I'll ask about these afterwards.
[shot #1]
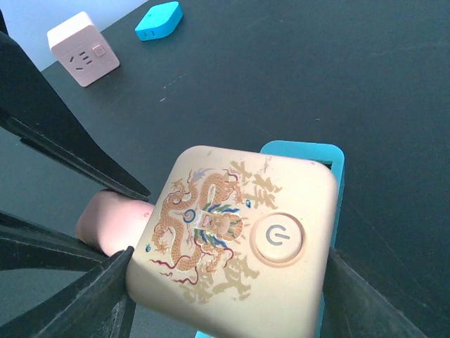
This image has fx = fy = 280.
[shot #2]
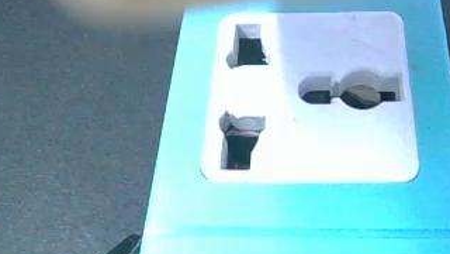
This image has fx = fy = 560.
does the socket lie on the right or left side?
Right
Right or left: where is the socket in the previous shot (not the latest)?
Left
